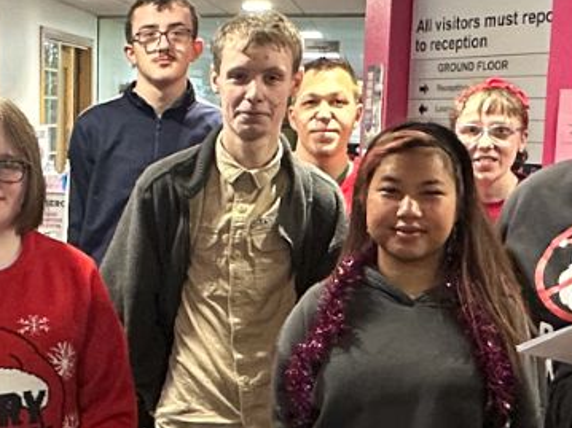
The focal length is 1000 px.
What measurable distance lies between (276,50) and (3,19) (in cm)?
719

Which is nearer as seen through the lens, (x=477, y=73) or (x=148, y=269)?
(x=148, y=269)

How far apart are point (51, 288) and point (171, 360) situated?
20.3 inches

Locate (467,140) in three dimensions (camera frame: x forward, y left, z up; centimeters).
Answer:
(271, -44, 18)

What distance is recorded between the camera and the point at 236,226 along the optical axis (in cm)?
203

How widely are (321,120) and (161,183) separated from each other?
0.82 m

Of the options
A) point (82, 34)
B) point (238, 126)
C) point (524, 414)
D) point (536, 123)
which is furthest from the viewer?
point (82, 34)

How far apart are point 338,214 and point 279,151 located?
17 centimetres

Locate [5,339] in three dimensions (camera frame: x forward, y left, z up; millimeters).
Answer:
(1566, 455, -204)

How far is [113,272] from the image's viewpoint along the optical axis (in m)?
2.08

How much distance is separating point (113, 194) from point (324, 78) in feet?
2.14

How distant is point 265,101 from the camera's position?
2.00 metres

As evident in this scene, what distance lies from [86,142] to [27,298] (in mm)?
1323

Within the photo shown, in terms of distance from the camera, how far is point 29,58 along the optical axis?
9333 millimetres

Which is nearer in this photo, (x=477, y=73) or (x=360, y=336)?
(x=360, y=336)

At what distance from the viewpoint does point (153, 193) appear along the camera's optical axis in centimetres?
205

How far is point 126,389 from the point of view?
5.61ft

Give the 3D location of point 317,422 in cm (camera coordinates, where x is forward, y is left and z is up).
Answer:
(167, -5, -34)

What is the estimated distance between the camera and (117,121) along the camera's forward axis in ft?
9.30

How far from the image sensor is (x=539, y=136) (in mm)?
4199

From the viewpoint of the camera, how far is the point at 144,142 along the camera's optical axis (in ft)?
9.18

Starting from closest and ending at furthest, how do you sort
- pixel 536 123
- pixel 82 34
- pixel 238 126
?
pixel 238 126, pixel 536 123, pixel 82 34

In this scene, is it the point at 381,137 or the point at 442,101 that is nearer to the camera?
the point at 381,137
